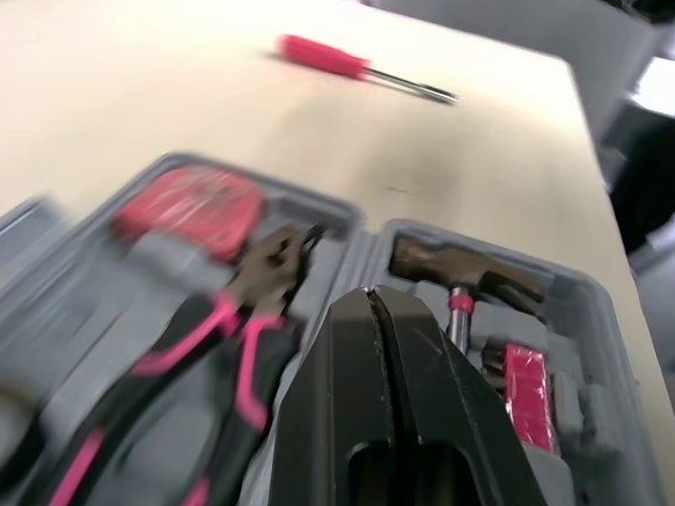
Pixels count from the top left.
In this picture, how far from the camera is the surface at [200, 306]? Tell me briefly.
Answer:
Maybe 17.4 centimeters.
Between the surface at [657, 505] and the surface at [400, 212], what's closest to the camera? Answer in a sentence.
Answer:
That would be the surface at [657, 505].
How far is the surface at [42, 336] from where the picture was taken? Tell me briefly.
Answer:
About 16.0 centimeters.
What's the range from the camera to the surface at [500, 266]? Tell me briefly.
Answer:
22.6 centimeters from the camera.
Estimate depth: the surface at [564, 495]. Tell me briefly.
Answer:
Estimated at 14.6 centimeters.
